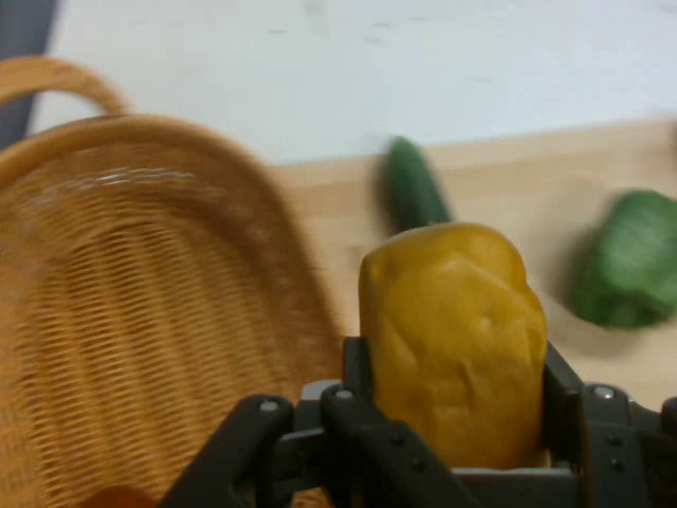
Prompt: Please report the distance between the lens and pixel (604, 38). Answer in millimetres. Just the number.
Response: 498

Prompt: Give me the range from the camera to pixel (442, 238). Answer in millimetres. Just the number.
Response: 164

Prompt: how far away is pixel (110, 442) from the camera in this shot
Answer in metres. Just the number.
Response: 0.417

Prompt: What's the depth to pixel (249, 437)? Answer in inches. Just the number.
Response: 4.6

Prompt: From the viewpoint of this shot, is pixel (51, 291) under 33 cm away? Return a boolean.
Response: False

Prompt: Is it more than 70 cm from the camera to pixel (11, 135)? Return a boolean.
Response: False

